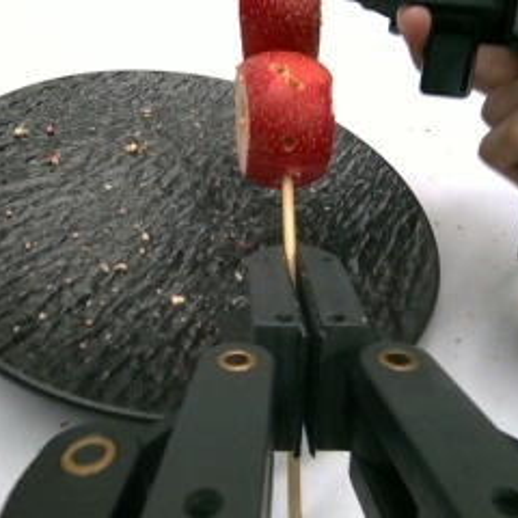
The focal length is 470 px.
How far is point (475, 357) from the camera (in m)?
0.190
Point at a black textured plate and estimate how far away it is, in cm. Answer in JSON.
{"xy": [85, 225], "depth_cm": 18.5}
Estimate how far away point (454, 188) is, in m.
0.281
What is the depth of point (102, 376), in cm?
13.2
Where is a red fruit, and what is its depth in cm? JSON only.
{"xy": [283, 106], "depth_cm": 9.5}
